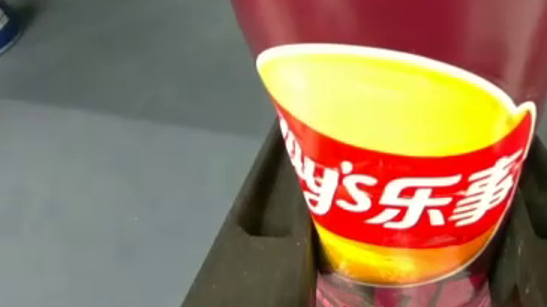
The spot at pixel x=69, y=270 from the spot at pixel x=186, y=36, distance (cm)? about 18.3cm
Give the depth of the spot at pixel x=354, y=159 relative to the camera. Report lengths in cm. about 6.2cm
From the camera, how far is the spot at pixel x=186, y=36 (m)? about 0.371m
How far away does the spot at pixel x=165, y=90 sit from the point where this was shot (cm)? about 33.4cm
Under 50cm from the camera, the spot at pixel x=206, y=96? yes
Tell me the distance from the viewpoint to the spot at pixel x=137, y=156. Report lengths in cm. about 30.0cm
